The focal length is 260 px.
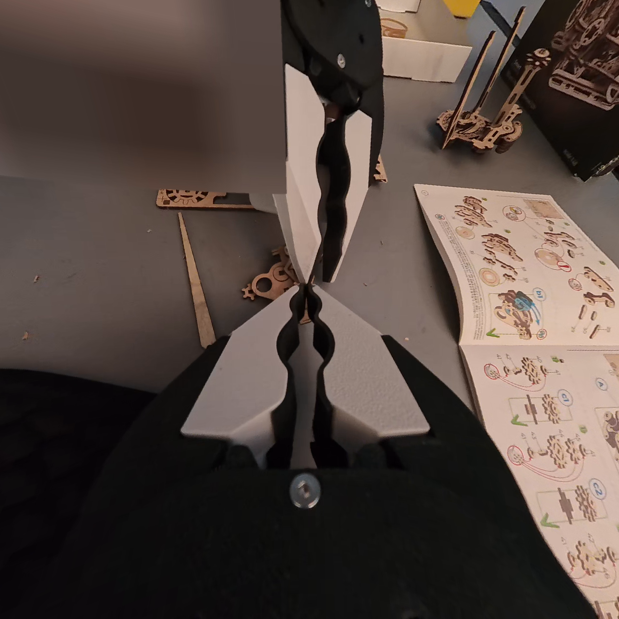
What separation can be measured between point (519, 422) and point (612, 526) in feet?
0.21

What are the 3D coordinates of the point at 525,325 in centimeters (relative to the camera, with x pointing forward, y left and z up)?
(17.8, -14.8, -1.1)

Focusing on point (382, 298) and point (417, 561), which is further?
point (382, 298)

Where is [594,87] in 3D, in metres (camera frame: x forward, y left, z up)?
(0.249, -0.272, 0.213)

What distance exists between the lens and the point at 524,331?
0.18m

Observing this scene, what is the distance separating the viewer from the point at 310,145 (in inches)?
5.18

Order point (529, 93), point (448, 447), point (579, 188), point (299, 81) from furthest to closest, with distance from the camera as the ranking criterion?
point (529, 93)
point (579, 188)
point (299, 81)
point (448, 447)

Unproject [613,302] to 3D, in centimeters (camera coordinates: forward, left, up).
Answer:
(18.9, -22.1, 0.5)

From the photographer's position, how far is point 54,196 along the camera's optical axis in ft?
0.60

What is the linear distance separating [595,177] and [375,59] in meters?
0.29

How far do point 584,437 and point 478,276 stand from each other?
4.52 inches

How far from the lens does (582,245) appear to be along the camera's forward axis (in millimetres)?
214

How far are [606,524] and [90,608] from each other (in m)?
0.23

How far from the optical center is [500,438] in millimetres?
152

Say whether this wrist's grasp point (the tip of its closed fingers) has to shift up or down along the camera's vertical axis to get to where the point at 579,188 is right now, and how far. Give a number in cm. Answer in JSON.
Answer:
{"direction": "up", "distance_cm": 10.9}

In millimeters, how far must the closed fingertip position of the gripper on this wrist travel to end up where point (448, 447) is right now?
108

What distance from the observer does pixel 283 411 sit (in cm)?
7.2

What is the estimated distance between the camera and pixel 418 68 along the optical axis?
0.30 meters

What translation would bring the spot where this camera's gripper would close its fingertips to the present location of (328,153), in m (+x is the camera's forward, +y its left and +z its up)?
(0.005, -0.013, 0.082)

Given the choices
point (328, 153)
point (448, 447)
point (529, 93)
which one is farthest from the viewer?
point (529, 93)

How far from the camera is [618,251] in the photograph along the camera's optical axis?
233 mm

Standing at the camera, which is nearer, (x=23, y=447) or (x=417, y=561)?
(x=417, y=561)

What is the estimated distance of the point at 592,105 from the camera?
0.825ft

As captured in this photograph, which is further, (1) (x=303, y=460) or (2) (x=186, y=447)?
(1) (x=303, y=460)

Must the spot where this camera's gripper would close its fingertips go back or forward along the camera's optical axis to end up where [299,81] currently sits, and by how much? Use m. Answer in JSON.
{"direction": "back", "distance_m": 0.031}

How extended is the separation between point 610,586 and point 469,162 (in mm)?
314

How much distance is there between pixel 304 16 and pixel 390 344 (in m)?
0.15
